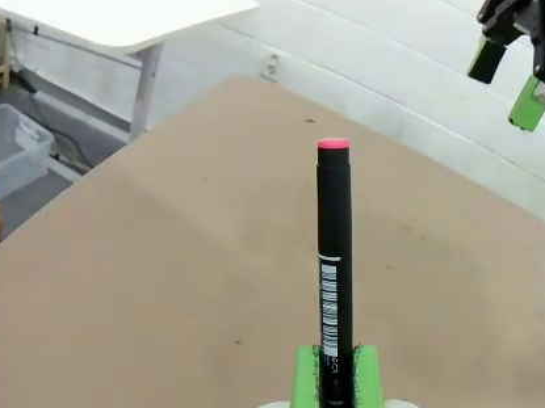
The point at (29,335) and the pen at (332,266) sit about 26 cm from each other.
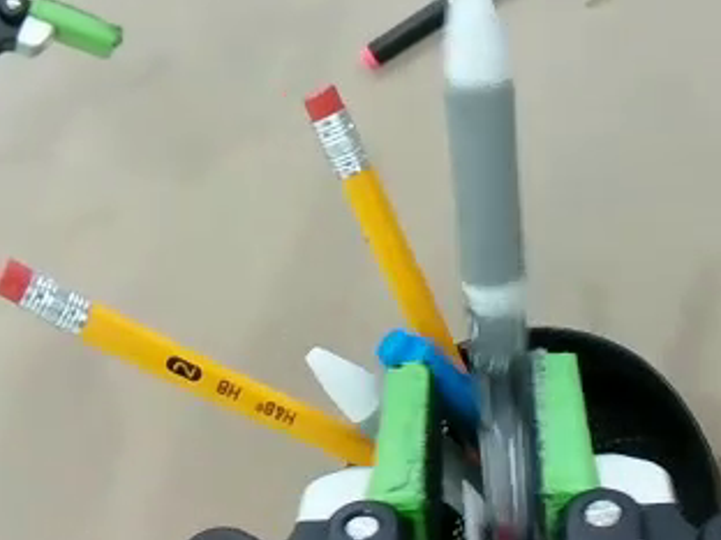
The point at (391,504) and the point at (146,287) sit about 31 cm from each other.
